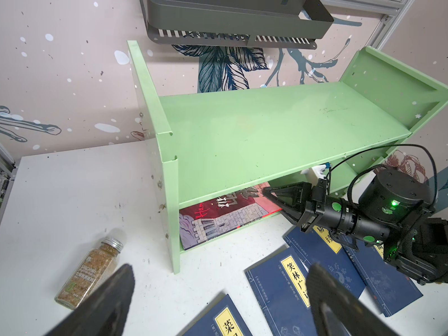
Work out whether the spot at pixel (336, 188) or the spice jar at (88, 272) is the more distant one.
The spot at pixel (336, 188).
Depth reading at the spot at pixel (71, 17)?
371 mm.
Say the depth of the red-and-grey book at (222, 218).
359 mm.
